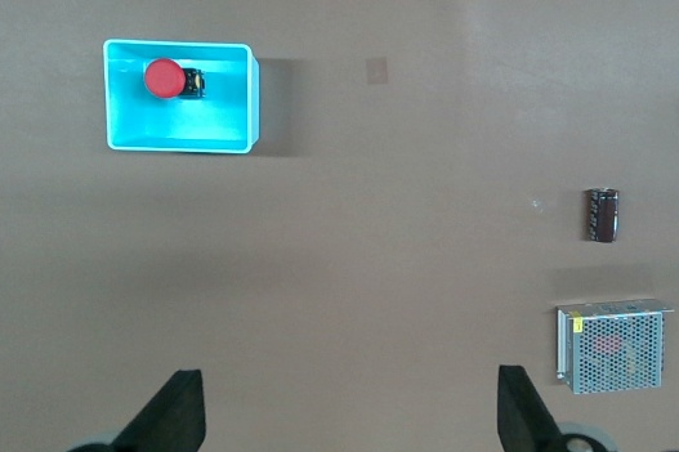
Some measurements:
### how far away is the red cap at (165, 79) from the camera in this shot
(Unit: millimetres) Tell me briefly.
488 mm or so.

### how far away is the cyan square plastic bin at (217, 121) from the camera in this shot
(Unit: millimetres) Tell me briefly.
570 mm or so.

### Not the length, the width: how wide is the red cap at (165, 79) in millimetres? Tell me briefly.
Something like 39 mm.

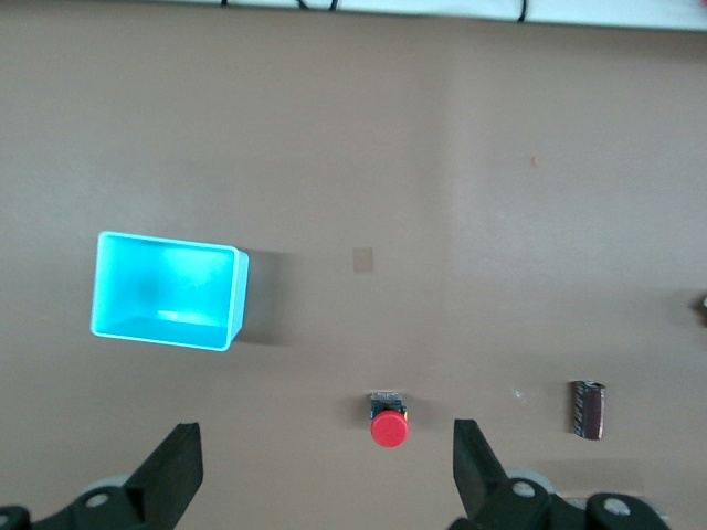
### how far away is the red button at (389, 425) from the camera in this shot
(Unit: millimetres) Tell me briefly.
436 mm or so.

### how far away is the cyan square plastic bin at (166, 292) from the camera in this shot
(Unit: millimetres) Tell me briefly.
505 mm or so.

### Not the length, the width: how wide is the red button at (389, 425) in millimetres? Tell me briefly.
Something like 37 mm.

